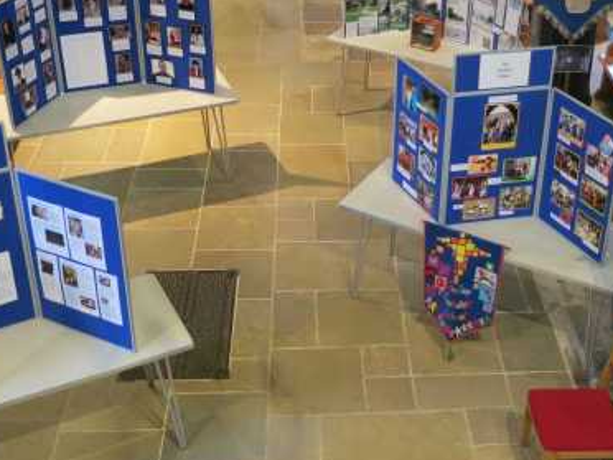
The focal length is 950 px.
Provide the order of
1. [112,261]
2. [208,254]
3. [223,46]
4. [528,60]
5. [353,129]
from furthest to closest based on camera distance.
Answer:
[223,46]
[353,129]
[208,254]
[528,60]
[112,261]

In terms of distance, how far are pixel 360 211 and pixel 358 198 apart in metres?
0.11

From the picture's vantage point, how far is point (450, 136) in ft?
16.5

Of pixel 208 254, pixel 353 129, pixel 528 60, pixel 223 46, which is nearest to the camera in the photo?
pixel 528 60

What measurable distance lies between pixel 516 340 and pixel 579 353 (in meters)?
0.37

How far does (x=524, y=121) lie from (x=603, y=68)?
3732mm

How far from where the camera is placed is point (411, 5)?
7770mm

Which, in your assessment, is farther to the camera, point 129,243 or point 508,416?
point 129,243

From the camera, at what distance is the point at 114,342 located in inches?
177

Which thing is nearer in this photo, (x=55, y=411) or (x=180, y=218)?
(x=55, y=411)

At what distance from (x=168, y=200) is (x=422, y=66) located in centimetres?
239

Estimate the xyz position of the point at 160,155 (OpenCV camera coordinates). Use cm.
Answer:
(-113, -59, 755)

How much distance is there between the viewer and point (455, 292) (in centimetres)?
532

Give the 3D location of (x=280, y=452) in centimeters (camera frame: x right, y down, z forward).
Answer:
(-12, 113, 495)

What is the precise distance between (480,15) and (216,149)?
2.35 metres

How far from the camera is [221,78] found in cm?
699

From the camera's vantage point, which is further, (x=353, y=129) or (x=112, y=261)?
(x=353, y=129)

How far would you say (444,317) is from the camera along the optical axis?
542 centimetres

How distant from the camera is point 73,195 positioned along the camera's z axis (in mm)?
4149

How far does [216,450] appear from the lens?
496cm

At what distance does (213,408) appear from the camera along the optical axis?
522 centimetres

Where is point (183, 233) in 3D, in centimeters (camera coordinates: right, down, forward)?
(-83, 2, 661)

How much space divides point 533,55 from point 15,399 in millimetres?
3025
